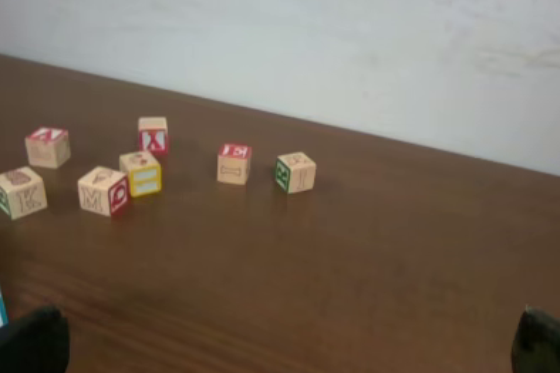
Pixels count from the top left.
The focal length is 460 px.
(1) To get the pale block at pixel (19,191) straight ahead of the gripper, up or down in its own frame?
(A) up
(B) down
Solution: (B)
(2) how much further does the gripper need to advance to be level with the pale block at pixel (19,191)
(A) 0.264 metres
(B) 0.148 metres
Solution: (A)
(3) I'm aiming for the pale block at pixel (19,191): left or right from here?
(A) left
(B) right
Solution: (A)
